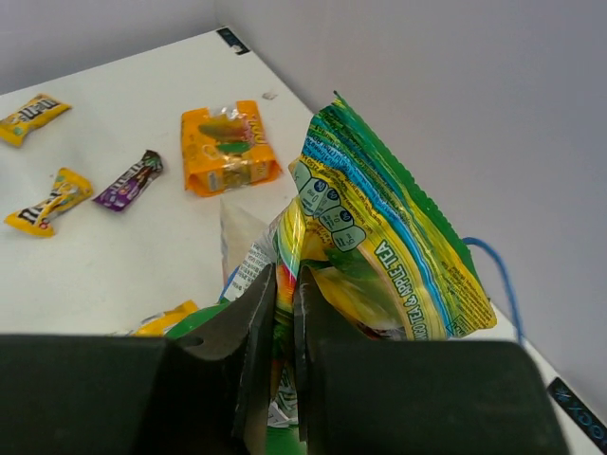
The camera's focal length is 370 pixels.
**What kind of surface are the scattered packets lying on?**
They are lying on a smooth, flat white surface.

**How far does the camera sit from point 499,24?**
401 mm

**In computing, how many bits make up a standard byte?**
Eight bits

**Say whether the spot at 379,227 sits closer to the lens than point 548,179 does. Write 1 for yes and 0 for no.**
1

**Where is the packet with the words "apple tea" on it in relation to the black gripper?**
It is held between the fingers of the black gripper.

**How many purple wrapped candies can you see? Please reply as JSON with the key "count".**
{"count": 1}

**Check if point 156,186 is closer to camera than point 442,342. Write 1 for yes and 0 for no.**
0

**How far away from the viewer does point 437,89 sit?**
506 mm

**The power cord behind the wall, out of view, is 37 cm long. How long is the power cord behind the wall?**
The power cord behind the wall is 37 cm long.

